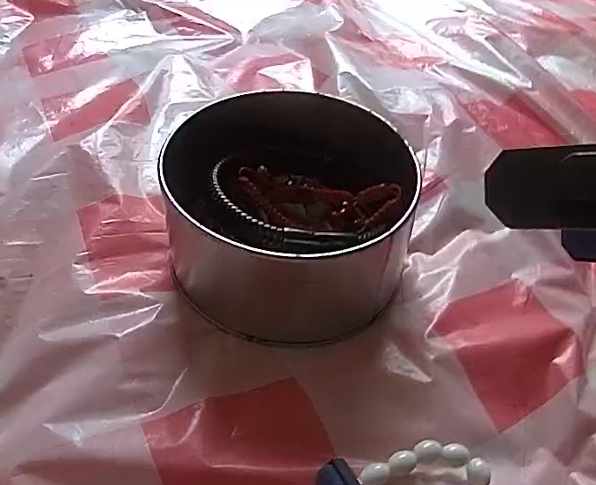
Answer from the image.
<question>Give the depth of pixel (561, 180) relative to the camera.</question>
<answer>11.4 cm.</answer>
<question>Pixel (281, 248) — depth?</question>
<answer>19.2 cm.</answer>
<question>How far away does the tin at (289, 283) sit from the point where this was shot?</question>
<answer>17.3 cm.</answer>
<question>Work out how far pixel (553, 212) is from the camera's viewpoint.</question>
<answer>11.7 cm.</answer>
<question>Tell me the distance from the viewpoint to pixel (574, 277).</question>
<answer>23.2 cm.</answer>
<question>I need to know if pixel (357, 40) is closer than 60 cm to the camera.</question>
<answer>Yes.</answer>
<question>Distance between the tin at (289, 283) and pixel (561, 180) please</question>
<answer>9.2 cm.</answer>
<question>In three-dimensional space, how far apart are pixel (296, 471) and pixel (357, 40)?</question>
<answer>29.8 cm.</answer>
